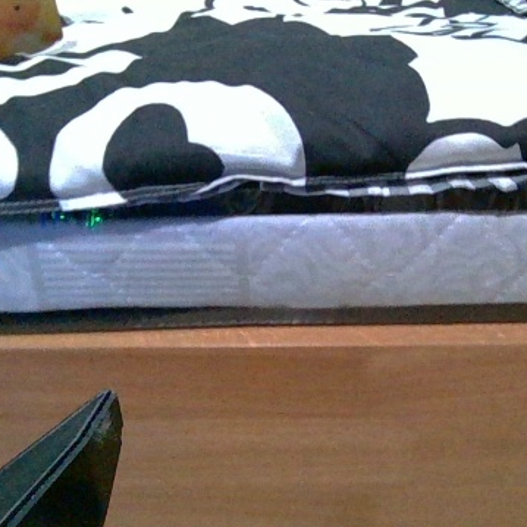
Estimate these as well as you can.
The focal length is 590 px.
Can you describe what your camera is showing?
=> I see the side of a bed up close, with patterned bedding over a pale quilted mattress on a wooden frame, and a dark pointed gripper part at the lower left.
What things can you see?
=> Patterned bedding, mattress, wooden bed frame, dark gripper finger
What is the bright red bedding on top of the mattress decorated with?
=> The bedding is not red; it is black and white, with a bold pattern that includes a heart shape.
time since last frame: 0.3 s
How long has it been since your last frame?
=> It has been 0.3 seconds since my last frame.
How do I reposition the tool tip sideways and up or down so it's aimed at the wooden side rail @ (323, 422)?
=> 0.000 meters to the left; 0.153 meters down.
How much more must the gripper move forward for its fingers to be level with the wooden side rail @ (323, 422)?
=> 0.159 meters.
